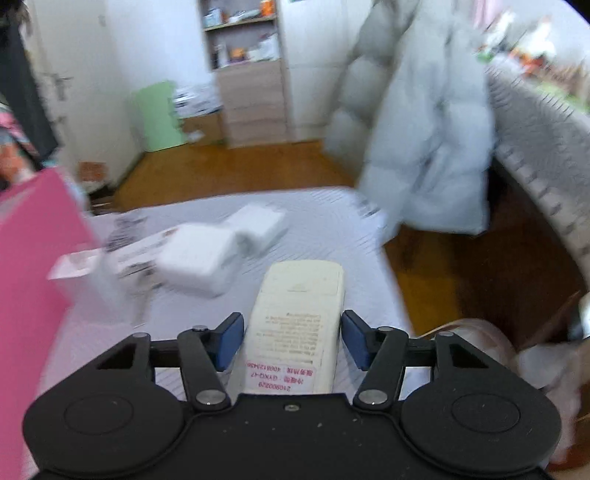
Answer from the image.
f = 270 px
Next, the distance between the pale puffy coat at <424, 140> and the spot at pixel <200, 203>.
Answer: 46.3cm
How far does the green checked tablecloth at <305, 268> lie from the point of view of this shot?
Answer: not in frame
